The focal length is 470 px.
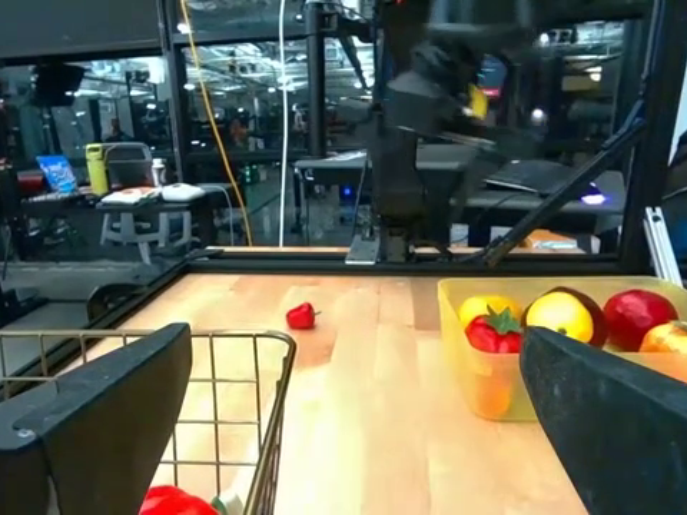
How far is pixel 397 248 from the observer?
0.762 metres

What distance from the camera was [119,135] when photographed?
3.378m

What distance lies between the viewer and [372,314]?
0.615 meters

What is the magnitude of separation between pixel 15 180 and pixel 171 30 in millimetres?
1594

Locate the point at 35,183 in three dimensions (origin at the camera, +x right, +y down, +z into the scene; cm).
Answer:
(-146.1, -34.9, 210.5)

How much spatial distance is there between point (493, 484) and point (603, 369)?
288mm

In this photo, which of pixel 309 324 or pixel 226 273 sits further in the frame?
pixel 226 273

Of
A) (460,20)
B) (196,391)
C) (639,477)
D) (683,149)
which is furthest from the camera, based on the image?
(683,149)

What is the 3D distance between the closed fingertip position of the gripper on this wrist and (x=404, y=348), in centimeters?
42.7

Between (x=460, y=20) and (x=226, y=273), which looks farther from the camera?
(x=226, y=273)

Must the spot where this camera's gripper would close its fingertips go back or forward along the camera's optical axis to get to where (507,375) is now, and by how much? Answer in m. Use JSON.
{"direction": "forward", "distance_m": 0.261}

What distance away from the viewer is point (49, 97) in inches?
130.08

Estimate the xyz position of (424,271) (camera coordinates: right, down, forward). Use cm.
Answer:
(13.0, 2.2, 76.3)

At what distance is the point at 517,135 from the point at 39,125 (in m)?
3.888

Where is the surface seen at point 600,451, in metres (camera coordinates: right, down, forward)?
(0.046, 0.035, 0.084)

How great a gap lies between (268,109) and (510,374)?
325.5cm

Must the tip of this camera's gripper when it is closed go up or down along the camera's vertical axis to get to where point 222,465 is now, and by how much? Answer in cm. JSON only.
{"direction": "down", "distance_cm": 13.7}

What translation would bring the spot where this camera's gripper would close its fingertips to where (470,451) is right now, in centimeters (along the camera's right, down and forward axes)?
(9.3, 13.0, 25.1)

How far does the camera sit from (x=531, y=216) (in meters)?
0.745

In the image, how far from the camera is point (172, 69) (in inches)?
120.78

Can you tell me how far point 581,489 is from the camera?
3.51 inches

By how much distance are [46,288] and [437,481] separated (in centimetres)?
322.7

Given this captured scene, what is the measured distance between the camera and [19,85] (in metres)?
3.265

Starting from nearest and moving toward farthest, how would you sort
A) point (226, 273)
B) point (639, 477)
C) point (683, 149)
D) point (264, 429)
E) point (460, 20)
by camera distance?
point (639, 477) < point (460, 20) < point (264, 429) < point (226, 273) < point (683, 149)

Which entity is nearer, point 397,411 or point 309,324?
point 397,411

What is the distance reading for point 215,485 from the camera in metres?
0.329

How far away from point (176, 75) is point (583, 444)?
3461 mm
